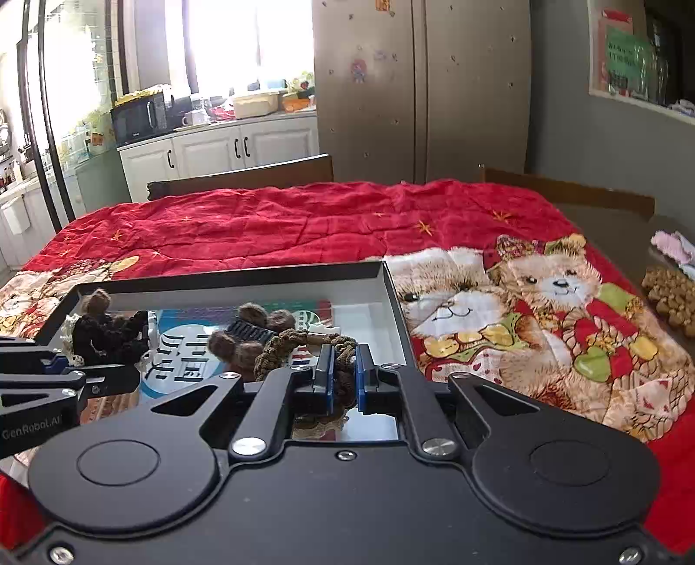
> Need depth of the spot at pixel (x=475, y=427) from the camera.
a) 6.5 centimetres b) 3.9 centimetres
a
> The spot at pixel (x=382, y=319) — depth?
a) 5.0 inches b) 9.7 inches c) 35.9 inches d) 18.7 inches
b
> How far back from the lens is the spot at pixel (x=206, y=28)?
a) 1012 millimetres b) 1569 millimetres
b
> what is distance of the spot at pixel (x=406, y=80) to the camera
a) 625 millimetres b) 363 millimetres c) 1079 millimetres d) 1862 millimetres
c
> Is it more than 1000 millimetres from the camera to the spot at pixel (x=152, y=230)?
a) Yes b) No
b
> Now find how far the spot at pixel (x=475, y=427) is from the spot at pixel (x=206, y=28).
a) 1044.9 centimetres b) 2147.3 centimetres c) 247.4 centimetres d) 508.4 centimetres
c
